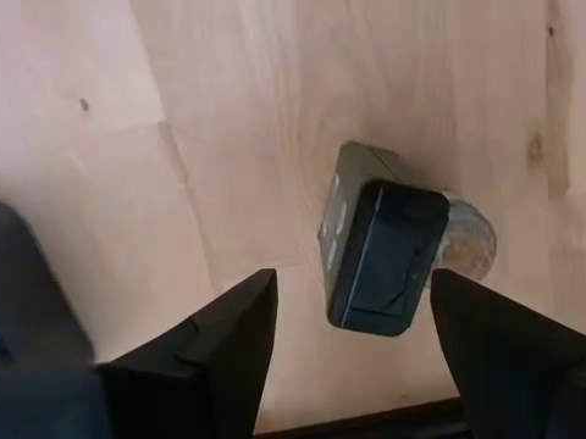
whats closer to the camera the black boxy spice seen at (381, 254) or the round jar seen at (469, 239)
black boxy spice

I'm trying to tell which is farther from the camera, pixel (303, 31) or pixel (504, 355).
pixel (303, 31)

Work out how far pixel (235, 45) is from the camera's viewpoint. Give it in mm.
184

the depth at pixel (307, 166)? Give it in mm.
202

